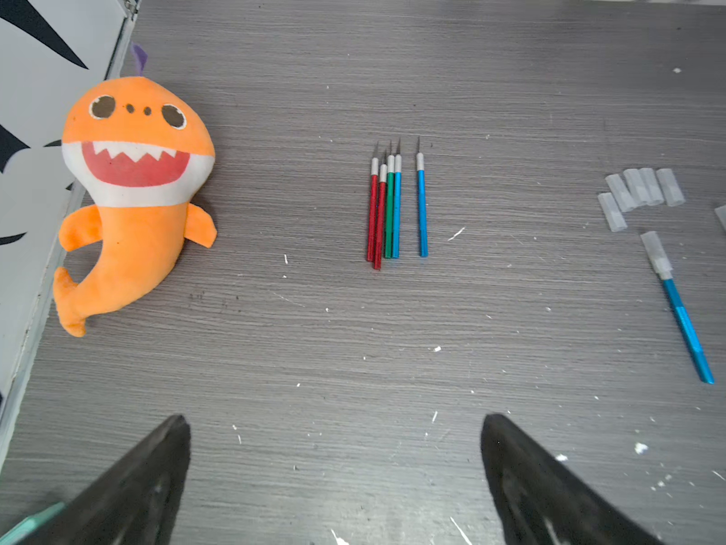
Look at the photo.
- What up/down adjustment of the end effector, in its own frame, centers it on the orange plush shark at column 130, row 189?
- 0.021m up
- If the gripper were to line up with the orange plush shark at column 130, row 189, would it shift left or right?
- left
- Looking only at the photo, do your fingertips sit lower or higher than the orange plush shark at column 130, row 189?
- lower
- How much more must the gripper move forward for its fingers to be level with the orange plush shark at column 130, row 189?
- approximately 0.205m
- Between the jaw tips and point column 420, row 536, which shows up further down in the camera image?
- point column 420, row 536
